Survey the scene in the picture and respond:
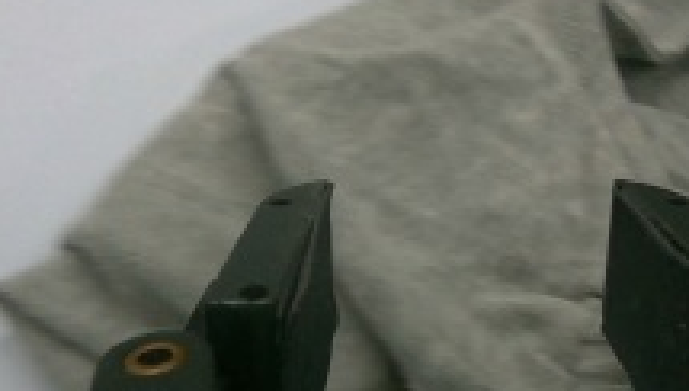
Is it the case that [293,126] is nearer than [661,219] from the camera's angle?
No

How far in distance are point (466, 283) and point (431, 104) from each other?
5.4 cm

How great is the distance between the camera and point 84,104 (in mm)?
208

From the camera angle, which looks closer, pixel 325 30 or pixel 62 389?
pixel 62 389

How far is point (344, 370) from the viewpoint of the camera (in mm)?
142

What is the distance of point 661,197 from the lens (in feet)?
0.300

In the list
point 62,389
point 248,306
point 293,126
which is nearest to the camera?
point 248,306

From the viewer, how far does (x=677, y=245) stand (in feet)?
0.262

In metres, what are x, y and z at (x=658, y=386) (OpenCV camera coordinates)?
(0.038, 0.023, 0.082)

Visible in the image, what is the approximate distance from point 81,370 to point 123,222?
38 millimetres

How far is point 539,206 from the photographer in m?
0.181

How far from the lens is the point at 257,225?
92mm

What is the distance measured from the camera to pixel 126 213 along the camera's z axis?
0.560ft

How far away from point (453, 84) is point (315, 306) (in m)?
0.119

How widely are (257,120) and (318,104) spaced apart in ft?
0.055

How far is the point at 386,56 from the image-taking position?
0.638 feet

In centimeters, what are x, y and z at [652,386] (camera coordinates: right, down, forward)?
(3.9, 2.4, 8.4)

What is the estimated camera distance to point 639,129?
0.656 feet

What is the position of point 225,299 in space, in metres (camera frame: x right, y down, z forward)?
(-0.012, 0.011, 0.074)

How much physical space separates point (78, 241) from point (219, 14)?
10.9cm

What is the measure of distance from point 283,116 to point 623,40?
11.5cm

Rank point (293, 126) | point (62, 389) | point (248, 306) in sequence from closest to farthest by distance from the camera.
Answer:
1. point (248, 306)
2. point (62, 389)
3. point (293, 126)
